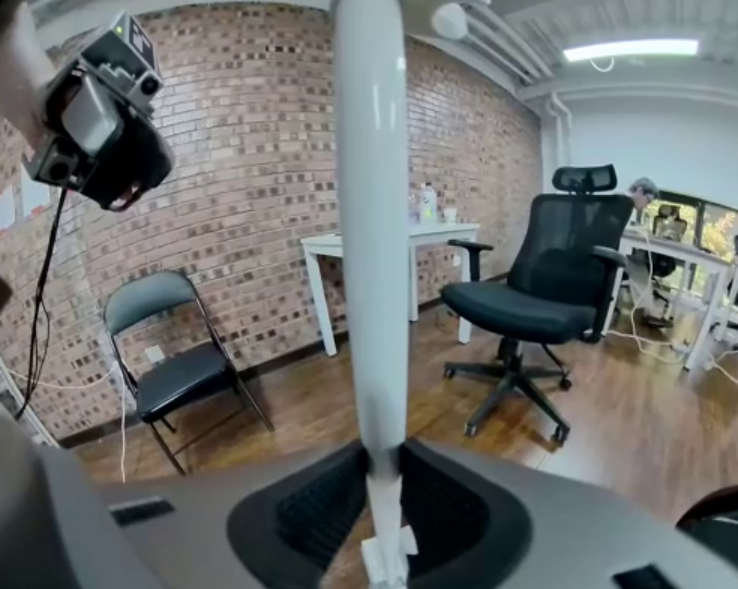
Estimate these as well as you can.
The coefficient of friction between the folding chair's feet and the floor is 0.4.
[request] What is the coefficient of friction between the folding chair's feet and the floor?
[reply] It is 0.4.
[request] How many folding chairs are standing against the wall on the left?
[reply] There is one folding chair against the wall on the left.
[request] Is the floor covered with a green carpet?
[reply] No, it is not.
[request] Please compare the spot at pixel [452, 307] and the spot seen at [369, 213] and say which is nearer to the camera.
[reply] The spot seen at [369, 213]
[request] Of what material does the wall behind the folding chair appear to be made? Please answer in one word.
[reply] Brick
